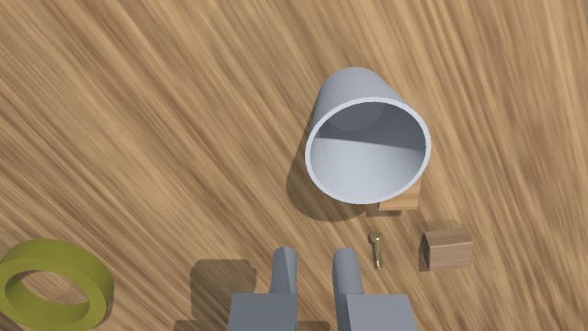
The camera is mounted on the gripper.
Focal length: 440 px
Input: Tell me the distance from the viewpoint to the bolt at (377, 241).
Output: Around 39.7 cm
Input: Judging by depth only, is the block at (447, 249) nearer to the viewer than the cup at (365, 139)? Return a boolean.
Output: False
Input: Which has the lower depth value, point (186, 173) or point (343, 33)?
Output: Point (343, 33)
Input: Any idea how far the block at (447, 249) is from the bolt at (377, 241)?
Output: Around 6.2 cm
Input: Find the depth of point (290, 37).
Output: Around 30.8 cm
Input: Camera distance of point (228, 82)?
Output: Around 32.6 cm
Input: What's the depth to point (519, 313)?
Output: Around 47.0 cm
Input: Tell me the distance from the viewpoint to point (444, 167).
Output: Around 36.8 cm
